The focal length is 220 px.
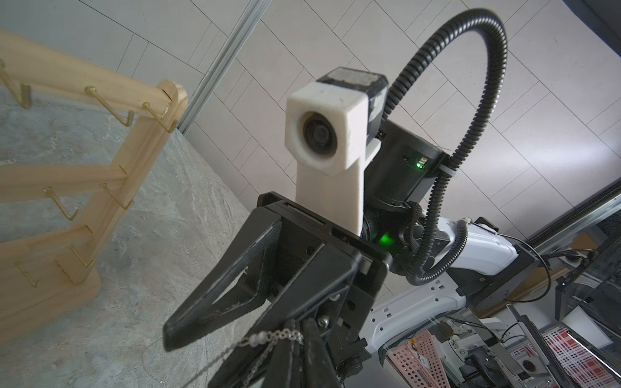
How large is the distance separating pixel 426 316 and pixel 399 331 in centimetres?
5.5

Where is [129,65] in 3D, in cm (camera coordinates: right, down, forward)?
(-41.8, -31.4, 52.7)

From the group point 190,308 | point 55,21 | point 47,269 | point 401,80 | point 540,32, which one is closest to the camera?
point 190,308

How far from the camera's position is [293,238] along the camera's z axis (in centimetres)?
14.3

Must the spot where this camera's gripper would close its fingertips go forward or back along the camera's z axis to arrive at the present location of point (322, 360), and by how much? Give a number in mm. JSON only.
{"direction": "back", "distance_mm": 28}

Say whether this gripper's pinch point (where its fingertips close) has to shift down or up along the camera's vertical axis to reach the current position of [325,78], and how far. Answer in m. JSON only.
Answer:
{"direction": "up", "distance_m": 0.111}

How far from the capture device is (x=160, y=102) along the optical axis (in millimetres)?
188

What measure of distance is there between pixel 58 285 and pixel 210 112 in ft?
2.085

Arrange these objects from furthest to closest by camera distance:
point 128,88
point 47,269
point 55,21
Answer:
1. point 55,21
2. point 47,269
3. point 128,88

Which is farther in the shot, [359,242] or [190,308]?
[359,242]

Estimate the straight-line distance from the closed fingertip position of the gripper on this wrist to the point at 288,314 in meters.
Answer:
0.008

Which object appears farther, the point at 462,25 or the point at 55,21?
the point at 55,21

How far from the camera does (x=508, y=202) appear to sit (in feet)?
1.940

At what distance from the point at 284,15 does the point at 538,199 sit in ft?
2.804

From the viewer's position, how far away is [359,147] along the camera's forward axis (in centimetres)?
10.8

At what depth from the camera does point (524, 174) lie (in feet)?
1.876

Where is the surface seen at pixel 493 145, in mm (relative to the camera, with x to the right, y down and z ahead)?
(511, -144, 577)

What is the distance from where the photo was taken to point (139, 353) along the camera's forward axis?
0.921ft

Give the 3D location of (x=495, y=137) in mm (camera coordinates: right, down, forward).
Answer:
(513, -163, 573)

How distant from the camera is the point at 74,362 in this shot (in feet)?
0.773

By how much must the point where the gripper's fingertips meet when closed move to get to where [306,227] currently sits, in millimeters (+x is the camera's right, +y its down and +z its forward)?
(3, -36, 42)

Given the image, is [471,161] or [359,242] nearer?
[359,242]

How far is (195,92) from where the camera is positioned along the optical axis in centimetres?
72.9

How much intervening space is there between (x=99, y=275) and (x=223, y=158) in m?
0.530

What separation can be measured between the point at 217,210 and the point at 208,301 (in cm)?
52.7

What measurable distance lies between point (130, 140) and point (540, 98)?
847mm

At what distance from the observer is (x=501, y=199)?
59.4cm
